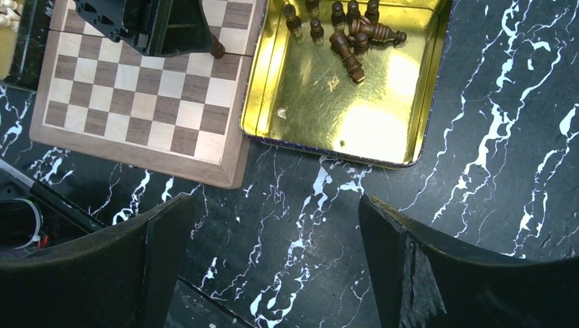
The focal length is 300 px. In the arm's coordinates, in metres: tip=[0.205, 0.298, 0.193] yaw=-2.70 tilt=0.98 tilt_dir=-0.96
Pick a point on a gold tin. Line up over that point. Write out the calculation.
Gold tin: at (314, 113)
Spot straight below the gripper: (320, 196)
Error right in the picture ≈ -0.004 m
Error up in the picture ≈ 0.090 m
Picture right, in the arm's axes = (cos(yaw), sin(yaw)) = (cos(-2.70), sin(-2.70)) = (-0.904, -0.427)
Picture up, in the arm's axes = (-sin(yaw), cos(yaw)) = (0.427, -0.904)
Move = error right × picture right + error up × picture up = -0.004 × (-0.904, -0.427) + 0.090 × (0.427, -0.904) = (0.042, -0.080) m
Target = tip + move = (0.205, 0.298) + (0.042, -0.080) = (0.247, 0.218) m
Length of the move = √(0.042² + (-0.080)²) = 0.090 m
Lined up before the move (within 0.02 m)? 0.090 ≥ 0.02, so no
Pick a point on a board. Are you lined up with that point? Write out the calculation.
Board: at (143, 112)
Spot straight below the gripper: (320, 196)
Error right in the picture ≈ -0.199 m
Error up in the picture ≈ 0.098 m
Picture right, in the arm's axes = (cos(yaw), sin(yaw)) = (cos(-2.70), sin(-2.70)) = (-0.904, -0.427)
Picture up, in the arm's axes = (-sin(yaw), cos(yaw)) = (0.427, -0.904)
Move = error right × picture right + error up × picture up = -0.199 × (-0.904, -0.427) + 0.098 × (0.427, -0.904) = (0.222, -0.004) m
Target = tip + move = (0.205, 0.298) + (0.222, -0.004) = (0.427, 0.294) m
Length of the move = √(0.222² + (-0.004)²) = 0.222 m
Lined up (within 0.02 m)? 0.222 ≥ 0.02, so no
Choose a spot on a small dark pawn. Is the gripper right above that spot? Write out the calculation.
Small dark pawn: at (352, 15)
Spot straight below the gripper: (320, 196)
Error right in the picture ≈ 0.040 m
Error up in the picture ≈ 0.185 m
Picture right, in the arm's axes = (cos(yaw), sin(yaw)) = (cos(-2.70), sin(-2.70)) = (-0.904, -0.427)
Picture up, in the arm's axes = (-sin(yaw), cos(yaw)) = (0.427, -0.904)
Move = error right × picture right + error up × picture up = 0.040 × (-0.904, -0.427) + 0.185 × (0.427, -0.904) = (0.043, -0.184) m
Target = tip + move = (0.205, 0.298) + (0.043, -0.184) = (0.248, 0.114) m
Length of the move = √(0.043² + (-0.184)²) = 0.189 m
Lined up (within 0.02 m)? 0.189 ≥ 0.02, so no
